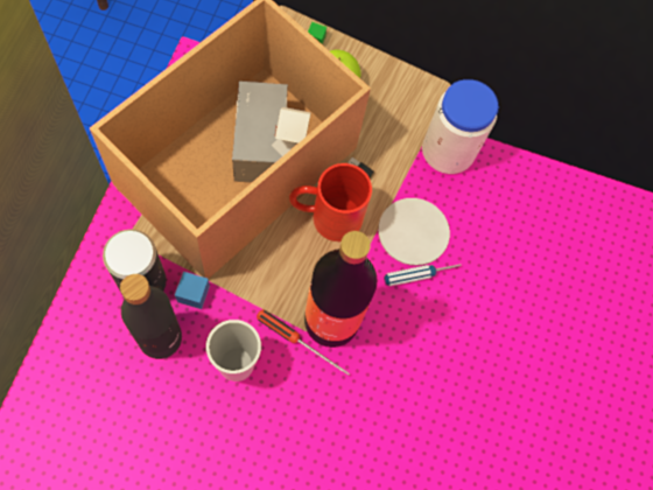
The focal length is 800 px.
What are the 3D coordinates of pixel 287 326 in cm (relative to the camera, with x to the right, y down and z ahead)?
(-5.3, 10.9, 107.8)

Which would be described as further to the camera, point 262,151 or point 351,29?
point 351,29

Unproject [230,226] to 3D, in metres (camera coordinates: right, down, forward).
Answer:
(-0.123, -0.023, 1.014)

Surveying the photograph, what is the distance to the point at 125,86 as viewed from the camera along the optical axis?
6.985 ft

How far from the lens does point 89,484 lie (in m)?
1.00

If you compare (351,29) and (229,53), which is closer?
(229,53)

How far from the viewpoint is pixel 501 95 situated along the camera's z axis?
1670 mm

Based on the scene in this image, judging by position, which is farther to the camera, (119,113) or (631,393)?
(631,393)

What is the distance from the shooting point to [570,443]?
3.504 ft

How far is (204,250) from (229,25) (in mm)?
303

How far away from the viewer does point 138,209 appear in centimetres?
112.7

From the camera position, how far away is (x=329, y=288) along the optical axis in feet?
2.94

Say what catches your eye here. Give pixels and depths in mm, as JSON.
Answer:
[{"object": "cube", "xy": [293, 125], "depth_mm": 1041}, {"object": "cup", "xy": [233, 349], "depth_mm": 1073}, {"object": "bottle", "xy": [149, 317], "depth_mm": 913}]

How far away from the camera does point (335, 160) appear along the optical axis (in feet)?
3.79

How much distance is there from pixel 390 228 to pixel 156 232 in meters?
0.33

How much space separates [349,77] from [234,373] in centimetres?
40.7

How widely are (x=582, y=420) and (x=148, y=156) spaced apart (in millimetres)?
702

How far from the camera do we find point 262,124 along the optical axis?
111.2 cm
